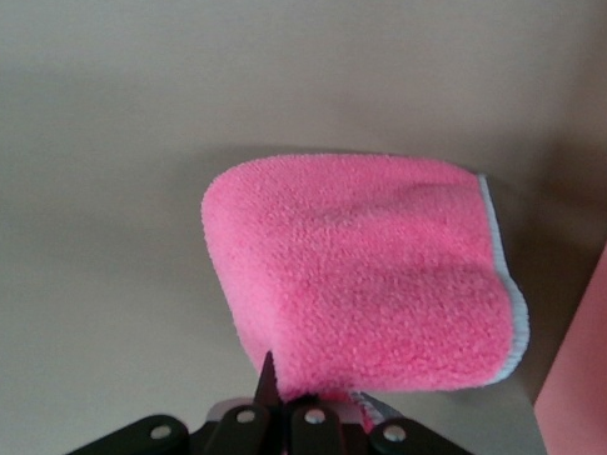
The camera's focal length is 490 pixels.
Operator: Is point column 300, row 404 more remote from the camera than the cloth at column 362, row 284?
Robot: No.
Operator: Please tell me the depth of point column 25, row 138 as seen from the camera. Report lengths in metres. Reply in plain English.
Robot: The camera sees point column 25, row 138 at a depth of 0.283 meters.
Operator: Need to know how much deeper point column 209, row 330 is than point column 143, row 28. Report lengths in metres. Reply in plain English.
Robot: Taking point column 143, row 28 as the reference, point column 209, row 330 is farther away by 0.068 meters.
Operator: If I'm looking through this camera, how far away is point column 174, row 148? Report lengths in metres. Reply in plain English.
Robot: Looking through the camera, point column 174, row 148 is about 0.276 meters away.
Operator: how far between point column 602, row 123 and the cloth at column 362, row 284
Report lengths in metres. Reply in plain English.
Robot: The actual distance between point column 602, row 123 and the cloth at column 362, row 284 is close to 0.173 meters.
